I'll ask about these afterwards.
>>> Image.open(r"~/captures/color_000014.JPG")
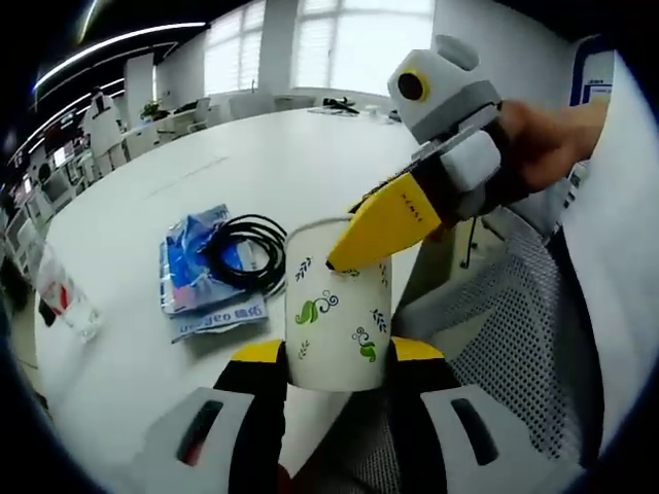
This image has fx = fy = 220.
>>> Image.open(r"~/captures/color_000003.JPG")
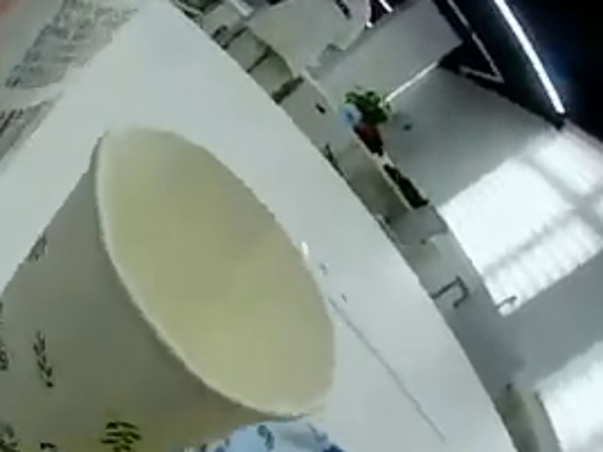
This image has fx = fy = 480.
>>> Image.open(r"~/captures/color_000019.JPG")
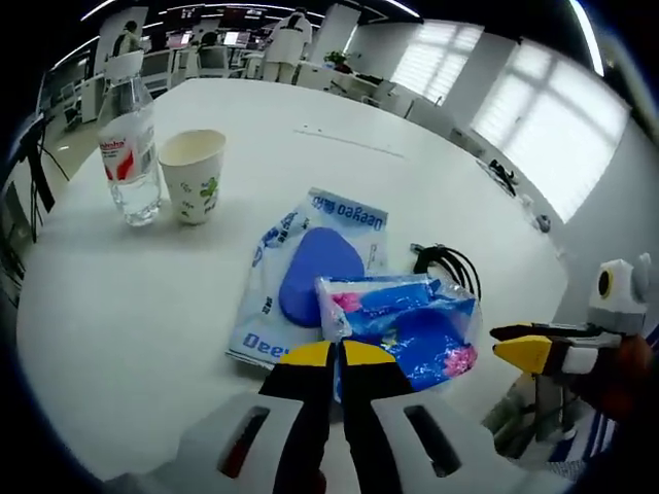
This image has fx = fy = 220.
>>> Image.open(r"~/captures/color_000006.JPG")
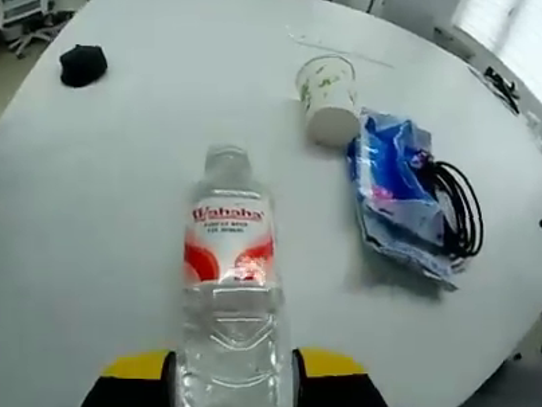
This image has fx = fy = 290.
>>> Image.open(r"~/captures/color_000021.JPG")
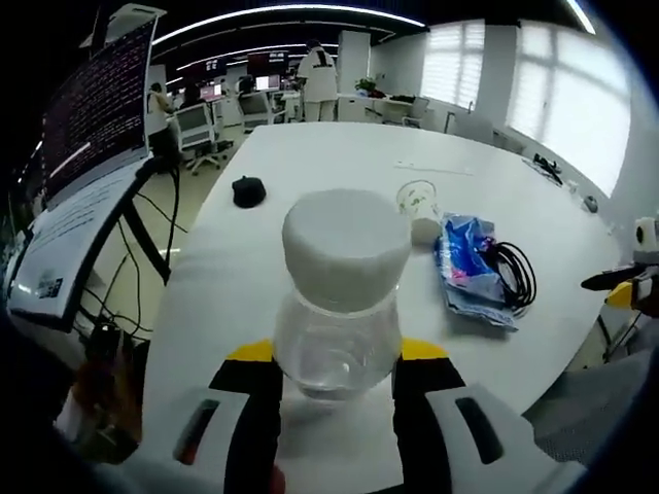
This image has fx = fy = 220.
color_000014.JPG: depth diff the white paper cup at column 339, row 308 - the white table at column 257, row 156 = -470 millimetres
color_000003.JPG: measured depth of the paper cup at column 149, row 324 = 59 millimetres
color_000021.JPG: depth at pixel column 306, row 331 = 69 millimetres
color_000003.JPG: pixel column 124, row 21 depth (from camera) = 73 millimetres
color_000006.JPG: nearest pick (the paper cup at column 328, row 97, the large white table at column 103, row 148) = The large white table
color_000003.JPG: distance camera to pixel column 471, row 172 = 4909 millimetres
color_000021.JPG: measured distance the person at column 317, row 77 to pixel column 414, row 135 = 2044 millimetres
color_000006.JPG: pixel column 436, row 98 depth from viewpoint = 526 millimetres
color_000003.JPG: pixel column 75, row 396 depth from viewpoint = 68 millimetres
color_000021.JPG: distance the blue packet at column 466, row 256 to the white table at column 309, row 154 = 478 millimetres
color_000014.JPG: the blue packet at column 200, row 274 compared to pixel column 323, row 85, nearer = The blue packet at column 200, row 274
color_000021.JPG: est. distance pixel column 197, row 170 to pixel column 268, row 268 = 2872 millimetres
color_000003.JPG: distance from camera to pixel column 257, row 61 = 2682 millimetres
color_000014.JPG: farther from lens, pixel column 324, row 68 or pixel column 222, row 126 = Pixel column 324, row 68
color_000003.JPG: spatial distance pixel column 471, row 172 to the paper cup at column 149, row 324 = 5236 millimetres
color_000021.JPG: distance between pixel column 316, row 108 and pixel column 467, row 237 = 2828 millimetres
